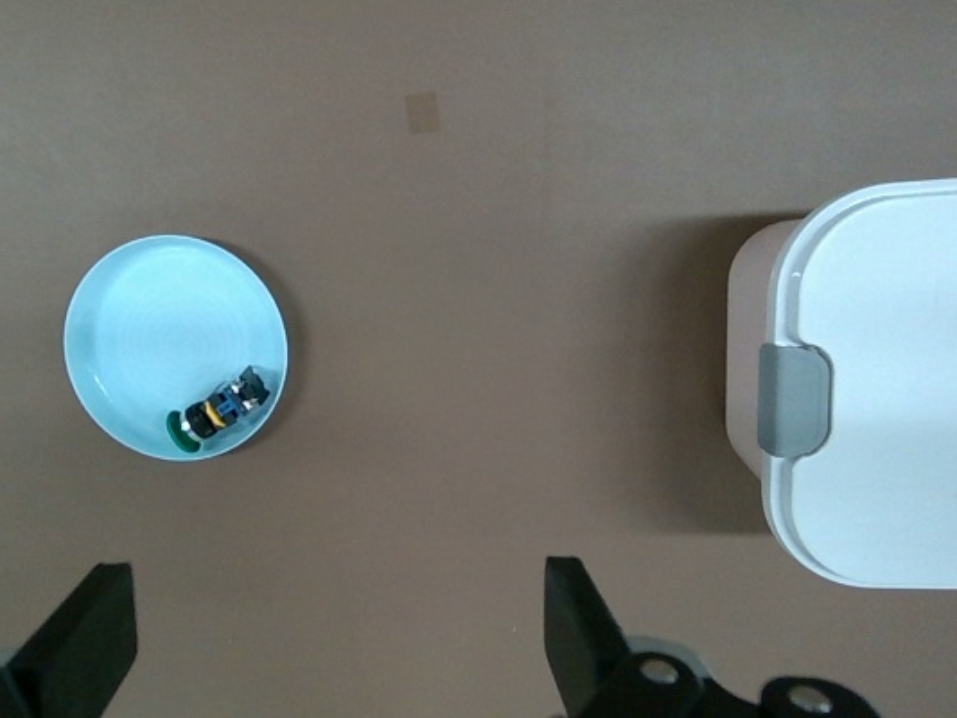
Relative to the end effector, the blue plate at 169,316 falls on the left.
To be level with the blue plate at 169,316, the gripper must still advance 40.7 centimeters.
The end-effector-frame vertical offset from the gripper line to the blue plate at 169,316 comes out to 2.2 centimeters up.
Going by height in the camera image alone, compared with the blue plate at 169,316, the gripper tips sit lower.
